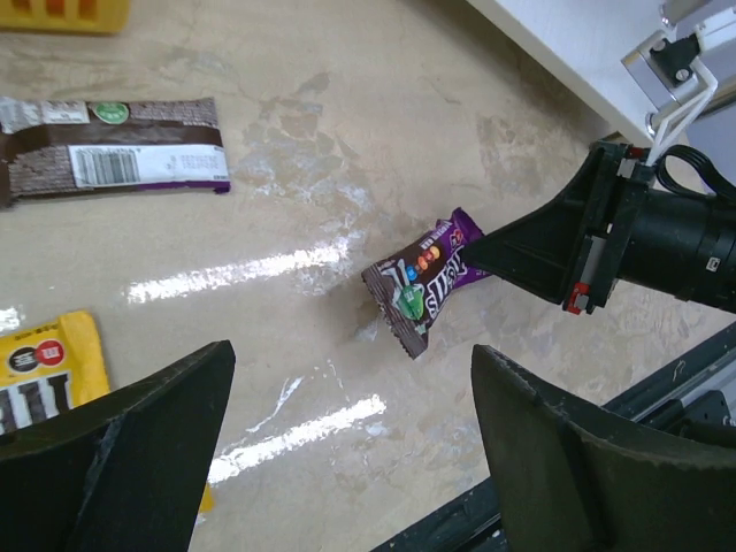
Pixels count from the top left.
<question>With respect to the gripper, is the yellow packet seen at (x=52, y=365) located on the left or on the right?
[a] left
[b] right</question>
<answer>a</answer>
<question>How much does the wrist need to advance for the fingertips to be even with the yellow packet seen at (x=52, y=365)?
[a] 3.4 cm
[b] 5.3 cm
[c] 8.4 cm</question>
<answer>a</answer>
